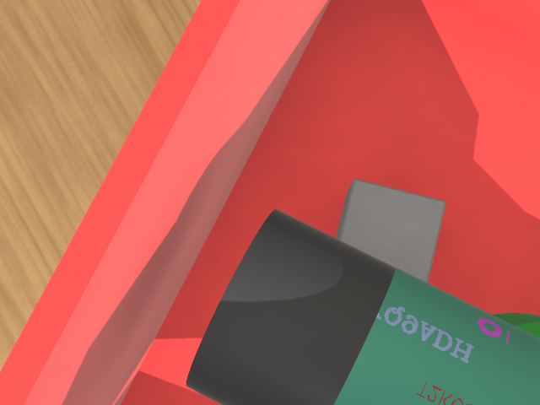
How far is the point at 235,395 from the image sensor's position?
0.26 meters

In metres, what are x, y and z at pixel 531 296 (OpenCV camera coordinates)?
(0.104, 0.037, 0.373)

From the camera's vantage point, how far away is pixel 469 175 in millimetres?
381

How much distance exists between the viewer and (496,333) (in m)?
0.26

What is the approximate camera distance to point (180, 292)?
14.69 inches

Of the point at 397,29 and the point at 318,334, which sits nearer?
the point at 318,334

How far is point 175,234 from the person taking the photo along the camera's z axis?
0.958ft

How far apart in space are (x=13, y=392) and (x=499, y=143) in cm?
24.2

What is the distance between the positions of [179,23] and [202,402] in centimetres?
15.6

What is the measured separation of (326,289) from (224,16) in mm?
83

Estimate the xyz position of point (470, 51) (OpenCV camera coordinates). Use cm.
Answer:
(8.3, -6.2, 38.9)

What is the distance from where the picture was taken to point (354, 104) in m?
0.39

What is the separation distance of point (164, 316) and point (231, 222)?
4.6 centimetres

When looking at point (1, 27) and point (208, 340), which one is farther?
point (1, 27)

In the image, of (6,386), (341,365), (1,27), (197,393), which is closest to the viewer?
(6,386)

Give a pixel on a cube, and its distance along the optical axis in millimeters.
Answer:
[392, 225], 342 millimeters

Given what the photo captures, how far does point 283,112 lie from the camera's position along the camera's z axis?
38.5 centimetres

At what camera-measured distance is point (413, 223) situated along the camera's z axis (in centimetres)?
34.3
